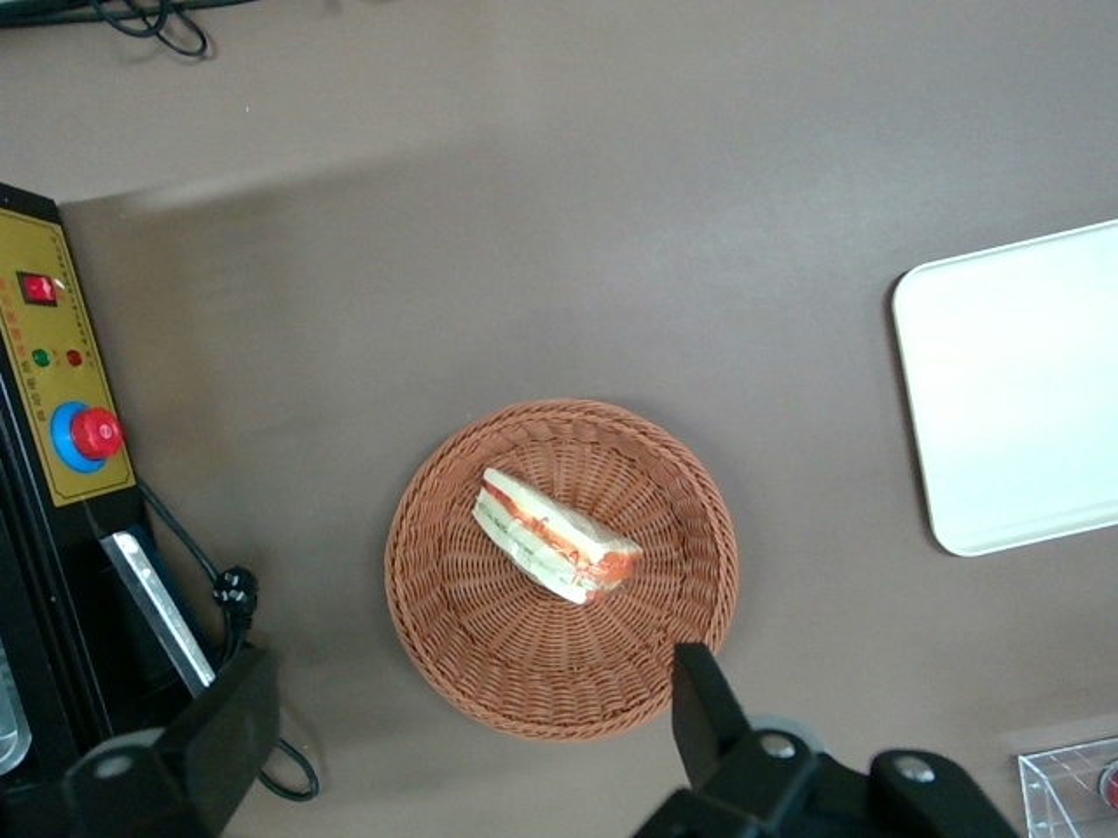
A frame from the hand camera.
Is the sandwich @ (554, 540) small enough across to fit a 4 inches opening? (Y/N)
Y
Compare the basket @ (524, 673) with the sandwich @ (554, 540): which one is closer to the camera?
the sandwich
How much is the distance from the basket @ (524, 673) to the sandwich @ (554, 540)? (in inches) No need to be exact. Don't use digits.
seven inches
